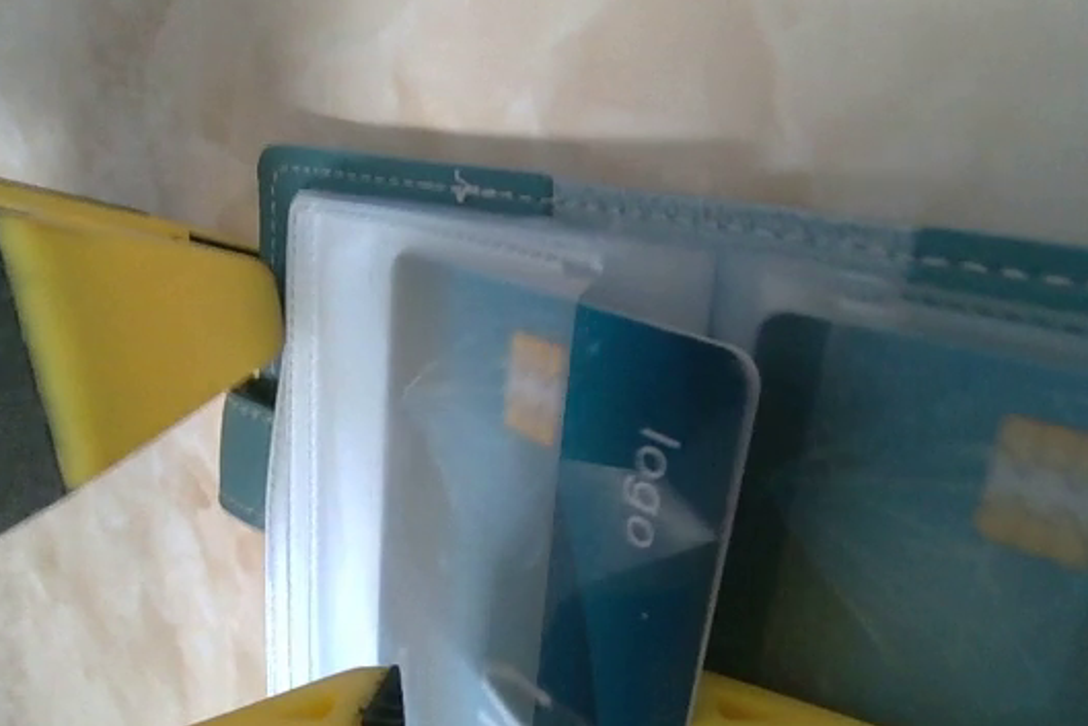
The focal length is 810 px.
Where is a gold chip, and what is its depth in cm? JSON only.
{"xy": [984, 517], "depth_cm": 7.0}
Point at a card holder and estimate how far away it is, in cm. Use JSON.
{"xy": [408, 188], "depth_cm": 11.1}
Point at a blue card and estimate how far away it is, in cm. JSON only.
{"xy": [634, 558], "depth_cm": 7.9}
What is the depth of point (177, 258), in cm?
11.1
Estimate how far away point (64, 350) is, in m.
0.099
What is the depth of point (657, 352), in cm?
7.5
